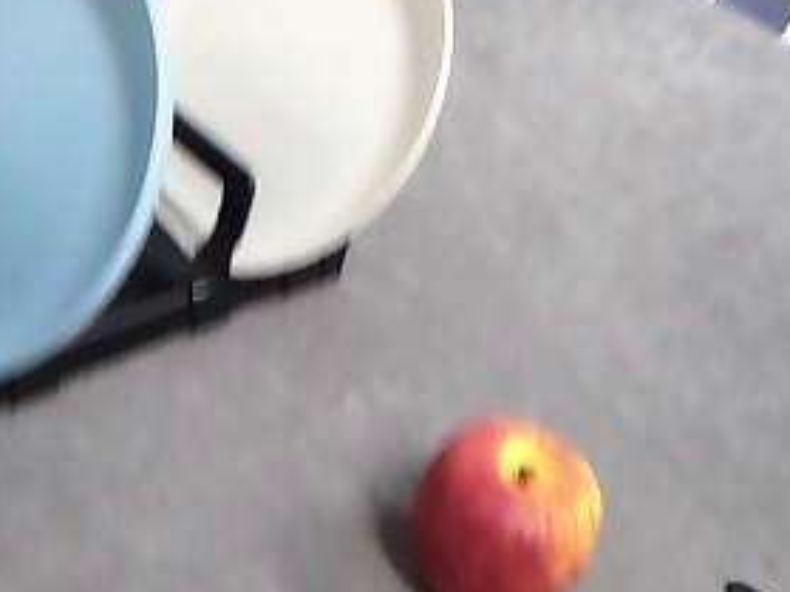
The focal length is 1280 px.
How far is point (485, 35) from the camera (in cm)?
89.0
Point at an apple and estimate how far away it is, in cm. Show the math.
Location: (508, 497)
Endpoints: (425, 470), (578, 572)
Span in the image = sqrt((578 - 425)^2 + (572 - 470)^2) = 184 px
Real span: about 6.9 cm
Distance = focal length * real span / span in the image = 1280 * 6.9 / 184 = 48.0 cm
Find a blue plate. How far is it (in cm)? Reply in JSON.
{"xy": [7, 1], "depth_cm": 52.4}
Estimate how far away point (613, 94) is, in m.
0.865
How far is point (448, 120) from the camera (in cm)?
79.3
